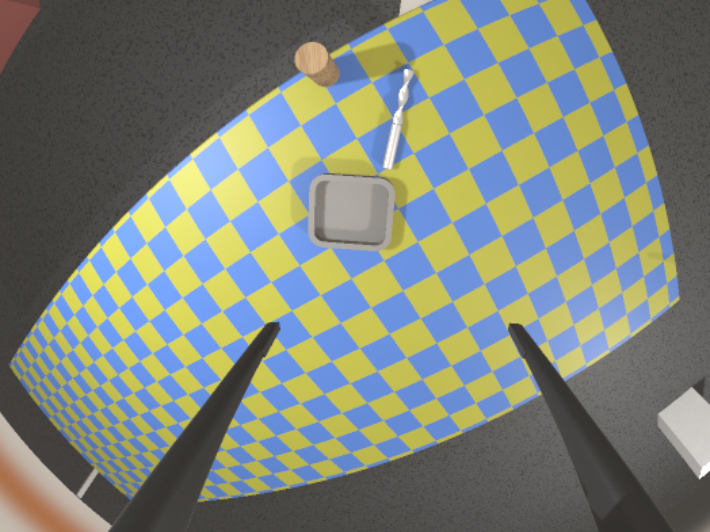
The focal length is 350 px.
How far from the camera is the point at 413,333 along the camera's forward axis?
1.454ft

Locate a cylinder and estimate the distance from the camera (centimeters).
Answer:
[317,64], 26.2 centimeters

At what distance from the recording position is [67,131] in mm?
1006

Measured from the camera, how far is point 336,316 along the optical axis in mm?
442

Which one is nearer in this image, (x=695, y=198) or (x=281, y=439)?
(x=281, y=439)

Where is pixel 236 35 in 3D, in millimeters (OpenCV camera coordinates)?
(-391, -696, 860)

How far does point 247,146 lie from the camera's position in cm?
37.3

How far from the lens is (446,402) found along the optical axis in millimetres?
485

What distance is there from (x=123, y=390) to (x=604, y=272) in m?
0.855

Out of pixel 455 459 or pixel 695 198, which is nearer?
pixel 695 198

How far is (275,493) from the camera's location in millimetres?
1639

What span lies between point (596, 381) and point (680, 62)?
4.606ft

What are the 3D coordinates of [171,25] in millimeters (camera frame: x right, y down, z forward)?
(-652, -781, 849)

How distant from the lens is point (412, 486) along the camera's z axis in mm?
1522

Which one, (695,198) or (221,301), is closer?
(221,301)

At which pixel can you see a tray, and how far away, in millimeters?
(351, 211), 388 millimeters

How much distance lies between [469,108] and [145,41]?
1186 millimetres

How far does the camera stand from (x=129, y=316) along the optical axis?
18.92 inches

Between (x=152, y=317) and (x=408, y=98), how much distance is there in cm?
47.8
